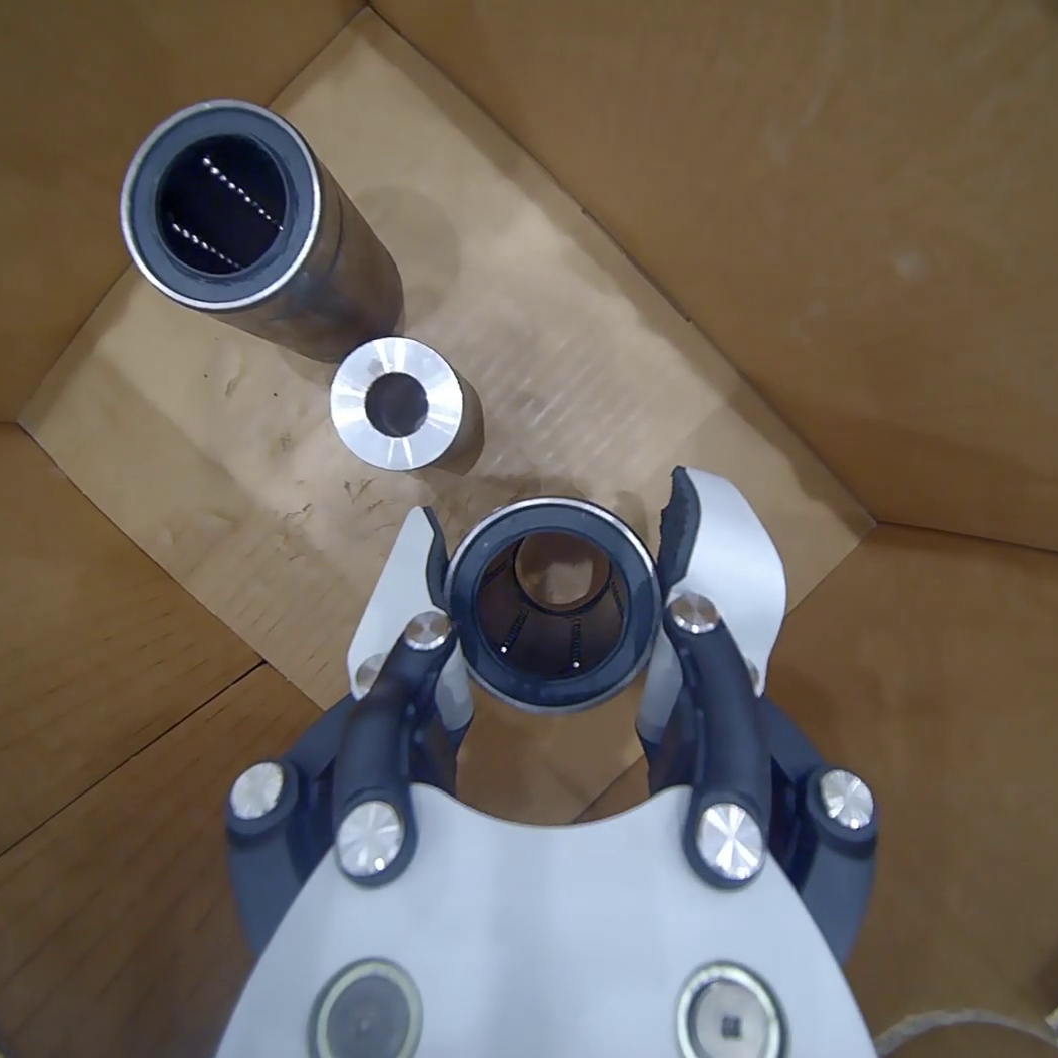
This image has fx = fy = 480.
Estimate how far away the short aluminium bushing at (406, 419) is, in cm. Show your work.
Real size ~ 3.7 cm
Edges: (405, 471), (408, 338)
Size in pixels = sqrt((408 - 405)**2 + (471 - 338)**2) = 133 px
Distance from the camera = focal length * real size / size in pixels = 480 * 3.7 / 133 = 13.4 cm
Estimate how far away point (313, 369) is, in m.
0.180
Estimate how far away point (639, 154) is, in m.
0.127
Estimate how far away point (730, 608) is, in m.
0.084
